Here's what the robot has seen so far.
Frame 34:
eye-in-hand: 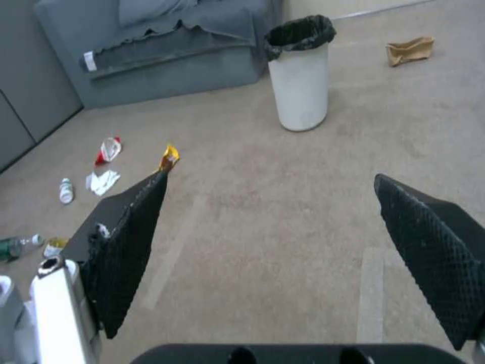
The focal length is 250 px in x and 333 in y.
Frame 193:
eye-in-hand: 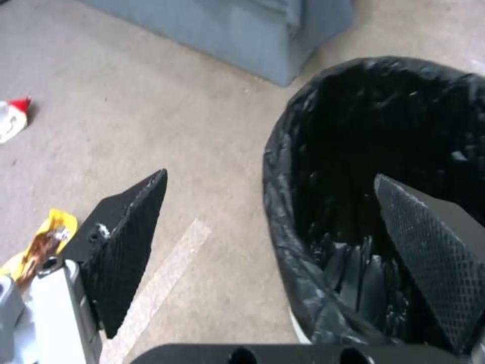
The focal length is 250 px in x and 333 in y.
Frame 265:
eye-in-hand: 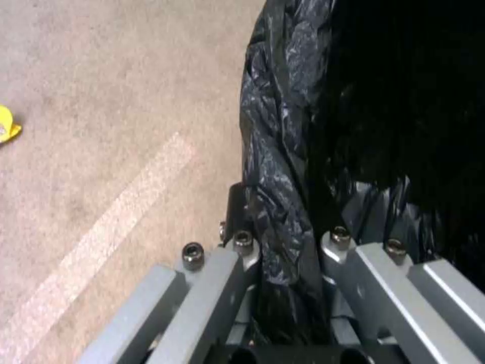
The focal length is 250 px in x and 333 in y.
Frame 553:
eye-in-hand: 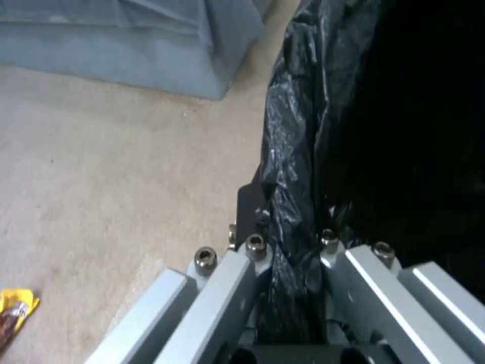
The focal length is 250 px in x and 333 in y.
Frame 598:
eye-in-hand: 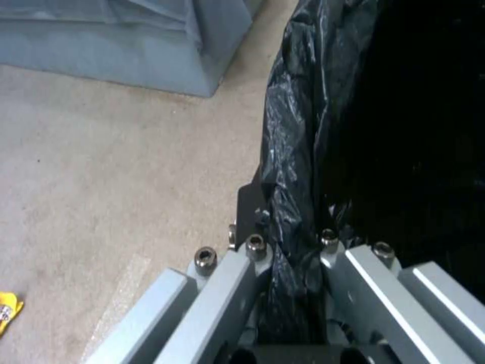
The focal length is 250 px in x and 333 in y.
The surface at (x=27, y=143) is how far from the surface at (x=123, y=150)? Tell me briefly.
About 374 mm.
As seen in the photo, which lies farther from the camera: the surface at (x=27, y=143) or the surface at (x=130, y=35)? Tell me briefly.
Looks like the surface at (x=27, y=143).
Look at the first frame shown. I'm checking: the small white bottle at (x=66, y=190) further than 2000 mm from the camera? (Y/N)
N
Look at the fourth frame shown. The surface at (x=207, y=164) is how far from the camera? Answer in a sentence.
That's 619 mm.
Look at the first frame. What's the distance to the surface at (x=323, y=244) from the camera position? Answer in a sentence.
The surface at (x=323, y=244) sits about 632 mm away.
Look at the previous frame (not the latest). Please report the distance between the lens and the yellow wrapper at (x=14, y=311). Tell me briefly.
Around 522 mm.
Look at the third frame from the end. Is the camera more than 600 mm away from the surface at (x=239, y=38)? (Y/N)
N
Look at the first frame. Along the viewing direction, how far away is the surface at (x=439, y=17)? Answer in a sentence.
That's 1326 mm.
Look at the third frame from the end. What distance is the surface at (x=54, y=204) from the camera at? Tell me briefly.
Approximately 349 mm.
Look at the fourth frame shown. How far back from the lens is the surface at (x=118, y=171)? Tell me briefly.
Roughly 674 mm.
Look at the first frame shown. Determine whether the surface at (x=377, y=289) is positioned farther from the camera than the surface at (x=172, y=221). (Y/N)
N
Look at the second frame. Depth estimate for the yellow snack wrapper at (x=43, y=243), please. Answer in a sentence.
I'd say 497 mm.
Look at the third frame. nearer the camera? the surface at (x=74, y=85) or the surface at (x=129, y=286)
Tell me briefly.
The surface at (x=129, y=286).
